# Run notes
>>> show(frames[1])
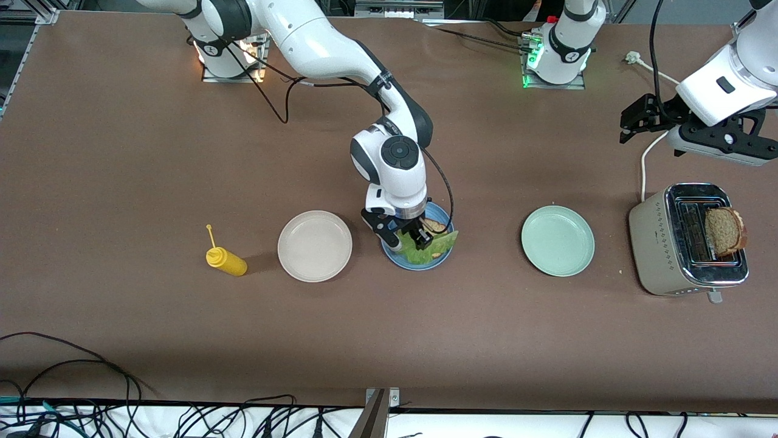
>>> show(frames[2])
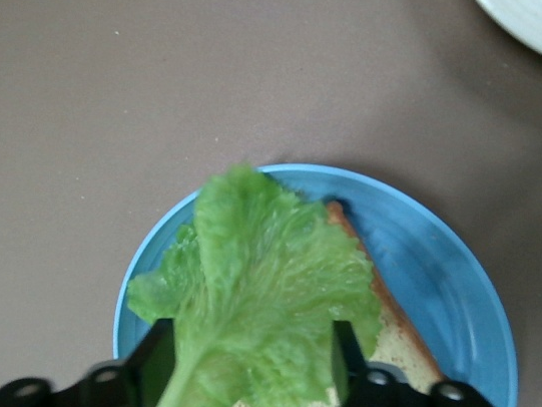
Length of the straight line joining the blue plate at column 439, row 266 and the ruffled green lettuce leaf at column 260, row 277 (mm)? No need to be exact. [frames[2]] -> 85 mm.
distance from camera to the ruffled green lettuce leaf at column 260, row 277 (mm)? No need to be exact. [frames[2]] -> 186 mm.
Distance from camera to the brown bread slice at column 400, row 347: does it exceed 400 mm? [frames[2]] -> No.
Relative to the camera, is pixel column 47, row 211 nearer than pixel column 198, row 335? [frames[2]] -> No.
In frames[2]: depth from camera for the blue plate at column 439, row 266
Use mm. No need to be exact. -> 182 mm.
